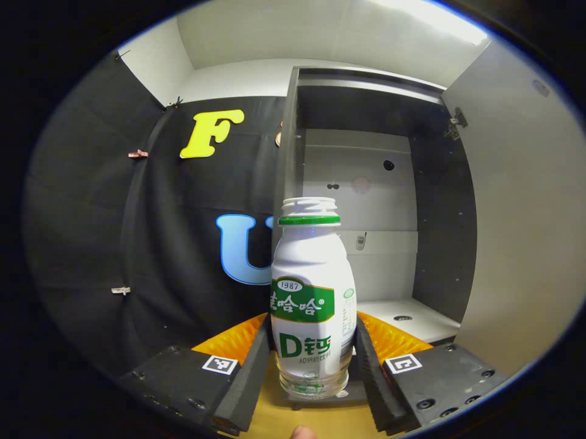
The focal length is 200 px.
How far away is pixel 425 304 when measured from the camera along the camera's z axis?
1.259ft

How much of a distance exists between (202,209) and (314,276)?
70.9 centimetres

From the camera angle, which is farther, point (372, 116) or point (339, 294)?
point (372, 116)

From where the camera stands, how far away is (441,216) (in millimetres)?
370

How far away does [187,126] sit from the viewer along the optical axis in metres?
0.745

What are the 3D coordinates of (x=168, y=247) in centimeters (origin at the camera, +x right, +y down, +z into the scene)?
(-50.9, 12.7, 67.4)

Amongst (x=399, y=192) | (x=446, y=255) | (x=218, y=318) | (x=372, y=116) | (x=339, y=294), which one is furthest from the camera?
(x=218, y=318)

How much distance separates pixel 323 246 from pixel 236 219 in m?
0.634

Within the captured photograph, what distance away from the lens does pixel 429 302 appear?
0.369 meters

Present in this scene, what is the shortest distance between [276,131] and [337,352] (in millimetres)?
858

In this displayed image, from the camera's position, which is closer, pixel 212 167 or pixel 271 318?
pixel 271 318

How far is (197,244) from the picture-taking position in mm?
680

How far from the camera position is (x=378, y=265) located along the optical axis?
1.613ft

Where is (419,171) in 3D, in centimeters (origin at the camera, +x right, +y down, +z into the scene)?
(37.3, -16.6, 47.8)

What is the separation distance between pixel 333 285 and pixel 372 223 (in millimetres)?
463

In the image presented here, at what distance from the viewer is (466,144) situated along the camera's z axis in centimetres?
23.6

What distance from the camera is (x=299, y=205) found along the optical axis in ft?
0.346

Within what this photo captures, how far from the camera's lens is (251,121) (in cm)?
76.7

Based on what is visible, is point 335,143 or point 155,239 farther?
point 155,239

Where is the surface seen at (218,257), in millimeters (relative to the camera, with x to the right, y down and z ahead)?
(-279, 158, 676)

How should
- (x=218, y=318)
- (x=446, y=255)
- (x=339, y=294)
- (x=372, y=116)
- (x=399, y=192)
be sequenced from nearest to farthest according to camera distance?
(x=339, y=294)
(x=446, y=255)
(x=372, y=116)
(x=399, y=192)
(x=218, y=318)

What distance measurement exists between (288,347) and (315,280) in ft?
0.182

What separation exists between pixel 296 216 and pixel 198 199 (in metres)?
0.712
